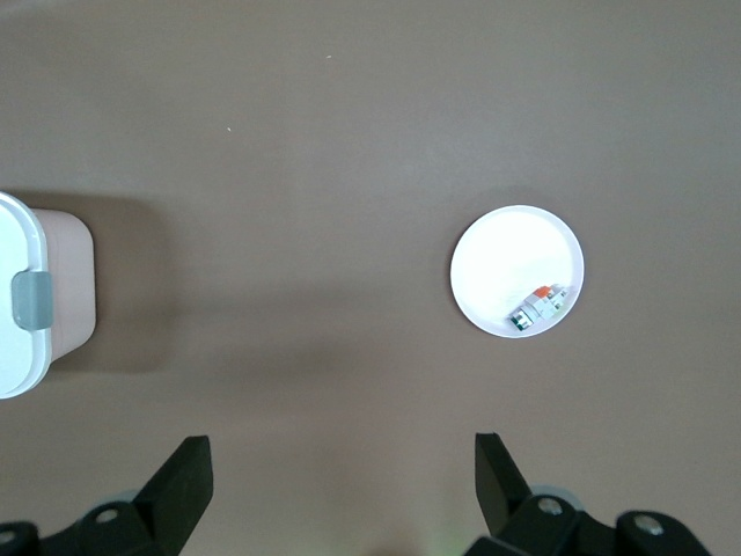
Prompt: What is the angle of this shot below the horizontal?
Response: 82 deg

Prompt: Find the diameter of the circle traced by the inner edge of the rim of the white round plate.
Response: 174 mm

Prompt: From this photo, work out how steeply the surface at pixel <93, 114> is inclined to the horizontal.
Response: 0 deg

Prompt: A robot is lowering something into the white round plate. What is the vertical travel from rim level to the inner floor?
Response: 12 mm

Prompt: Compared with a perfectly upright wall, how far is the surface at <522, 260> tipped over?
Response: 89 deg

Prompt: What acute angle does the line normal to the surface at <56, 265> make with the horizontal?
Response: 16 deg

